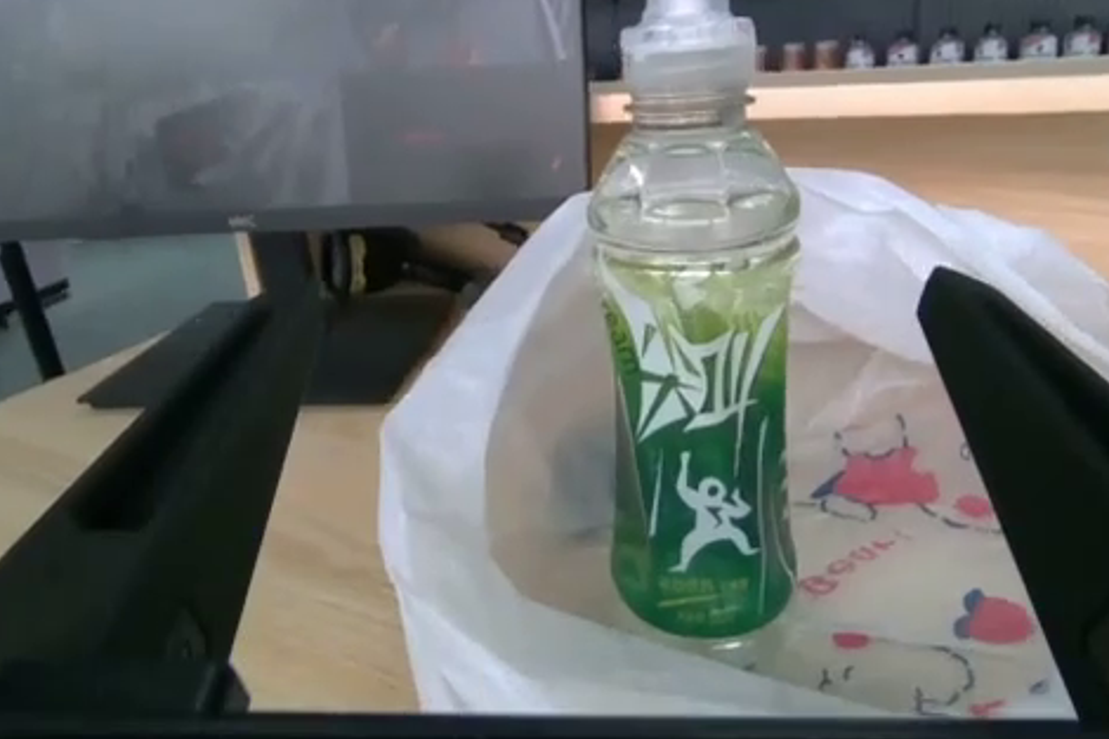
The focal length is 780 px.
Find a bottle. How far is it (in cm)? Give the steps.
Pixel: (697, 197)
Opposite edges: (606, 313), (787, 315)
Size in the image = sqrt((787 - 606)^2 + (315 - 313)^2) = 181 px
Real size ≈ 5.5 cm
Depth = focal length * real size / size in the image = 780 * 5.5 / 181 = 23.7 cm
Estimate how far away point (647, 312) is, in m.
0.232
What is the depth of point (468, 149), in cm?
51.2
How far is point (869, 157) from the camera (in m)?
0.537
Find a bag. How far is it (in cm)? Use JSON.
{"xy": [907, 631], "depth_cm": 29.1}
